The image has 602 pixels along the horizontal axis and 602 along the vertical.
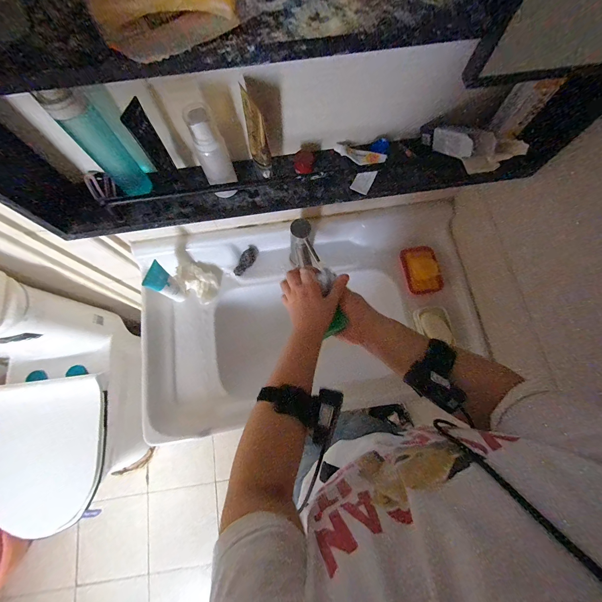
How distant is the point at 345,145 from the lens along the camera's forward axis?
0.476 meters

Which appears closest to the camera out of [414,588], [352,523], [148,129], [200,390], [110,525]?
[414,588]

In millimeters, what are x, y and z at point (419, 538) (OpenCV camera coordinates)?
(88, 176, 207)

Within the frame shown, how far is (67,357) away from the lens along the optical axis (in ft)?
3.260

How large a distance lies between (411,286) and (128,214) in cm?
64.7

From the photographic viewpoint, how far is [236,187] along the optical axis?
1.501ft

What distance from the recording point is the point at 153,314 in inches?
27.93

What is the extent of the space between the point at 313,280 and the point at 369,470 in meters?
0.271

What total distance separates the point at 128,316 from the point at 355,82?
1134 millimetres

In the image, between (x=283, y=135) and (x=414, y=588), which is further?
(x=283, y=135)

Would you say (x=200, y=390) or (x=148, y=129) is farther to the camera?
(x=200, y=390)

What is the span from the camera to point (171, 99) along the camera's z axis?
1.211 feet

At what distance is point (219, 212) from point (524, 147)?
0.455 metres

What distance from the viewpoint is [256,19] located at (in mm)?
243

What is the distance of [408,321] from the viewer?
0.747m

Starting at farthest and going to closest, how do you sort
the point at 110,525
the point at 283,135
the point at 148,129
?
the point at 110,525 → the point at 283,135 → the point at 148,129

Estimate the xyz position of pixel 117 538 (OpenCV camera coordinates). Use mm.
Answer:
(-831, 1075, 1263)

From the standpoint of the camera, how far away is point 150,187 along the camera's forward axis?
0.433 m

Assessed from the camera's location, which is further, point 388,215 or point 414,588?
point 388,215

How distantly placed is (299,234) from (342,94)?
0.251 meters

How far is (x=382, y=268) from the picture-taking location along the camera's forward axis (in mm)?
774

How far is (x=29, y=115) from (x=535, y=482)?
0.689 metres

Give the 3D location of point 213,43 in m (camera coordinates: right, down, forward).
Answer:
(-0.074, -0.218, 0.236)
